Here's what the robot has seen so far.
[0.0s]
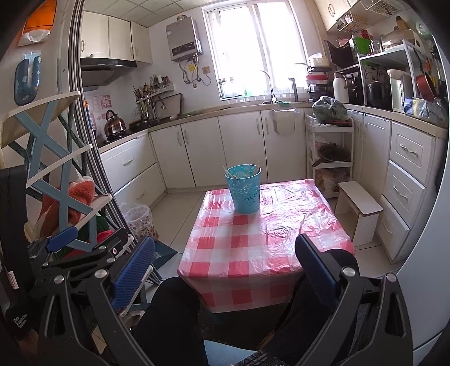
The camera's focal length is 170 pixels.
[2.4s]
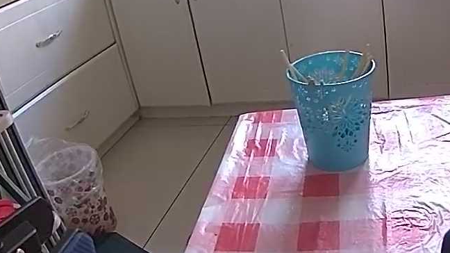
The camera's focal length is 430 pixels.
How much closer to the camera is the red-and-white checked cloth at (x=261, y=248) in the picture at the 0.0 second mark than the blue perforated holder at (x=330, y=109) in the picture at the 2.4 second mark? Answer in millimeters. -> 125
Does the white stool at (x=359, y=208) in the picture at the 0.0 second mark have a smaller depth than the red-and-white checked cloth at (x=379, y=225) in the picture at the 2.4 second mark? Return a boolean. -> false
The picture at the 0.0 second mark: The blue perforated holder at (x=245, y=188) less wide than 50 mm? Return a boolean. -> false
